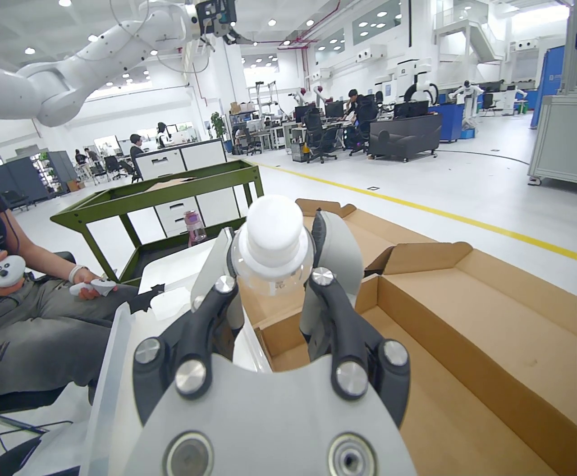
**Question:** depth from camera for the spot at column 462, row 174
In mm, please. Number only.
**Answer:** 2524

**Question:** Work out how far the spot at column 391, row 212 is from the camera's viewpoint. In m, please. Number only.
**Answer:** 1.91

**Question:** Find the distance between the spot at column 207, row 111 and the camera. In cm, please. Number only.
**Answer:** 639

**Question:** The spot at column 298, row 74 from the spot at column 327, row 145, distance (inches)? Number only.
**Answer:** 138

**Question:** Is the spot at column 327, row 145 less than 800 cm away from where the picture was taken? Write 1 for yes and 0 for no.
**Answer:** 1

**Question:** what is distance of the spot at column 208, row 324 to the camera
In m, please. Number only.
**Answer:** 0.07

